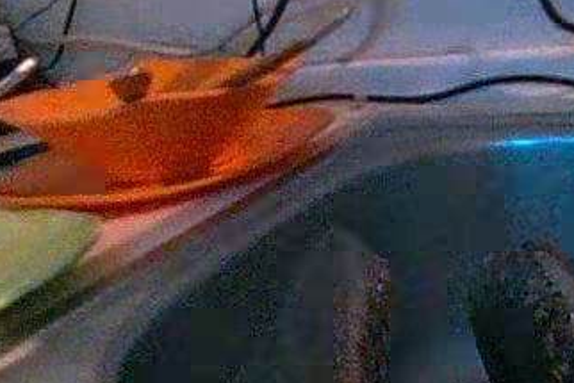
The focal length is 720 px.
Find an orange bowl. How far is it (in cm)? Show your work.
Pixel: (163, 138)
Edge pixels: (0, 120), (246, 120)
Apparent size = 246 - 0 = 246 px
True size ≈ 15.4 cm
Depth = focal length · true size / apparent size = 720 · 15.4 / 246 = 45.1 cm
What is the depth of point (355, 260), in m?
0.09
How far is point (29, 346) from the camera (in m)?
0.26
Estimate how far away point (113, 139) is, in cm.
41.2
